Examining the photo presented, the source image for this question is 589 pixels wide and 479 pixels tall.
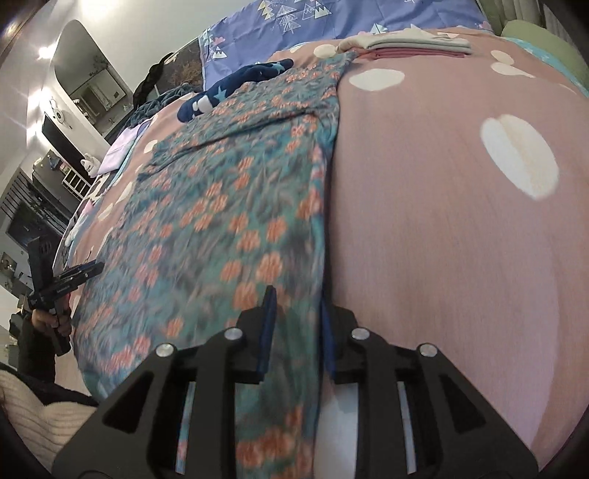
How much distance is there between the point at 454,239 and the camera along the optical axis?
0.097 meters

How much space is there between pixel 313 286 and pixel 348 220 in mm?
46

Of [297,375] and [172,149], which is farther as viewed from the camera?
[172,149]

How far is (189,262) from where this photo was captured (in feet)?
0.590

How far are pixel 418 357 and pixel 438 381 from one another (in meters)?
0.014

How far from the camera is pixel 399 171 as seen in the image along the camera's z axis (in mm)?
133

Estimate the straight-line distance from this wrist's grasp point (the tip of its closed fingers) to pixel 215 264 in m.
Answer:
0.074

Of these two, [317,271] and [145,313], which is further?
[145,313]

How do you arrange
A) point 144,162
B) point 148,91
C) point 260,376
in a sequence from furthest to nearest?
1. point 148,91
2. point 144,162
3. point 260,376

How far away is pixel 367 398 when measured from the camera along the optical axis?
5.0 centimetres

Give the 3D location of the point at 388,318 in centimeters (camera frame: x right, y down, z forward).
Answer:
(4.4, 4.0, 9.5)

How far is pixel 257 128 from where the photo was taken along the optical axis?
25.5cm

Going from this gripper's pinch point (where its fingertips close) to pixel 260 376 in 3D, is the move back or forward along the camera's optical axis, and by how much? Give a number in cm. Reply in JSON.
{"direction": "back", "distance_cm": 6.5}

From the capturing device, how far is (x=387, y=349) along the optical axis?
67 mm

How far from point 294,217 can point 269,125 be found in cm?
14.9

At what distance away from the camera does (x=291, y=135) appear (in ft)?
0.699

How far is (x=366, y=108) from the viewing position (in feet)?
0.595

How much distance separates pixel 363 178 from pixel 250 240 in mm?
92

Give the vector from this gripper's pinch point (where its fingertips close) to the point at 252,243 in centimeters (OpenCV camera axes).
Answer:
(-3.2, -3.0, 3.4)

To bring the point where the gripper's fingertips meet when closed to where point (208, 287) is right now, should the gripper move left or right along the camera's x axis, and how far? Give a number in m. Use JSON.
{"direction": "left", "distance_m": 0.065}

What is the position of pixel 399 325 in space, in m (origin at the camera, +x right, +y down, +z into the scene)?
(0.049, 0.042, 0.091)

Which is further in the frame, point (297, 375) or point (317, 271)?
point (317, 271)

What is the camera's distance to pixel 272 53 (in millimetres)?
840

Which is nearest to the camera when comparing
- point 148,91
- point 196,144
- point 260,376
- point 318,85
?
point 260,376

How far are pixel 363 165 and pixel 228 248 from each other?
118 mm

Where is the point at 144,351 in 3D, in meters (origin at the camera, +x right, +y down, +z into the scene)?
(-0.124, 0.097, 0.138)

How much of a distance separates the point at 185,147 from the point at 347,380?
0.405 metres
